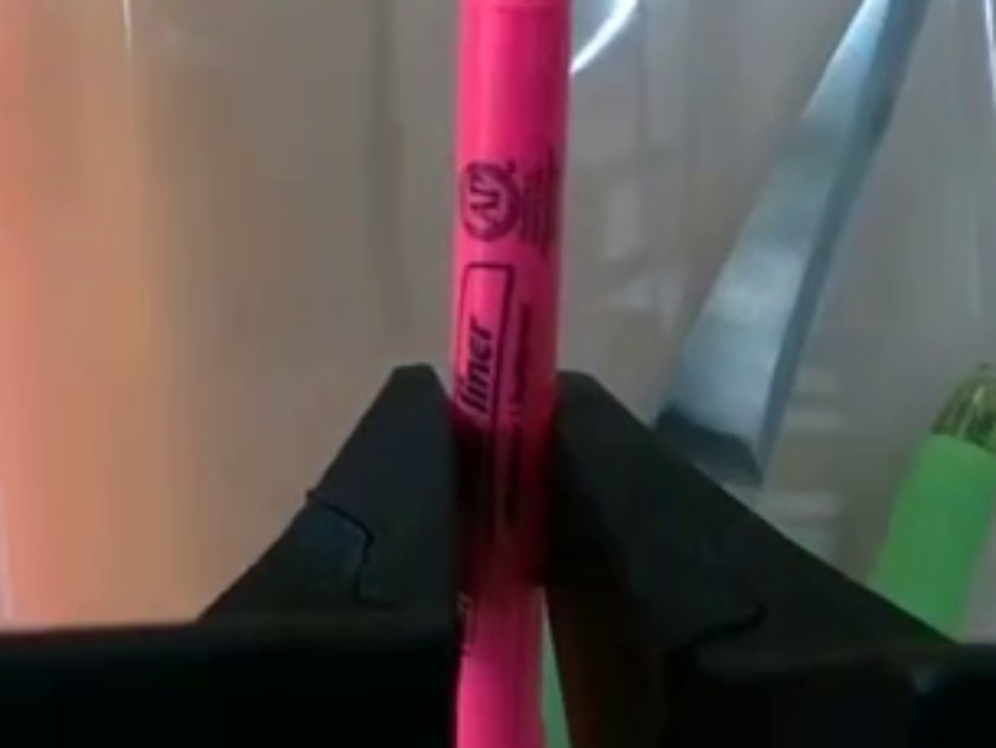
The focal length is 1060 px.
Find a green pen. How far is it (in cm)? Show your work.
Location: (945, 514)
Endpoints: (907, 479), (993, 508)
Apparent size = √((993 - 907)² + (508 - 479)²) = 91 px
Physical size ≈ 1.0 cm
Distance from the camera = focal length · physical size / apparent size = 1060 · 1.0 / 91 = 11.6 cm
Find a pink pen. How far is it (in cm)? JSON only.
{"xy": [517, 4], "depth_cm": 8.3}
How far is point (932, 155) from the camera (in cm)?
13.7
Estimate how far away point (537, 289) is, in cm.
8.9
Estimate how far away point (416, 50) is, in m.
0.140
